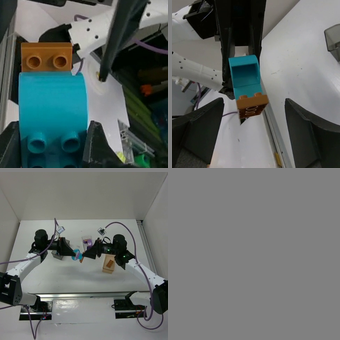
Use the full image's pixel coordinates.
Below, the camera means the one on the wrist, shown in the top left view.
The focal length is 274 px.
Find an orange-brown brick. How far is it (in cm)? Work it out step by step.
Position in the image: (46, 57)
Opposite edges: (21, 57), (71, 57)
Apparent size = 71 - 21 = 50 px
True size ~ 3.1 cm
Depth = focal length * true size / apparent size = 274 * 3.1 / 50 = 17.0 cm
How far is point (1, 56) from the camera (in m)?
0.597
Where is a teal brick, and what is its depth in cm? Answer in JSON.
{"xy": [52, 109], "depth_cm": 12.7}
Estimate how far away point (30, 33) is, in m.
0.719
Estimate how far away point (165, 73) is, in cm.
429.0
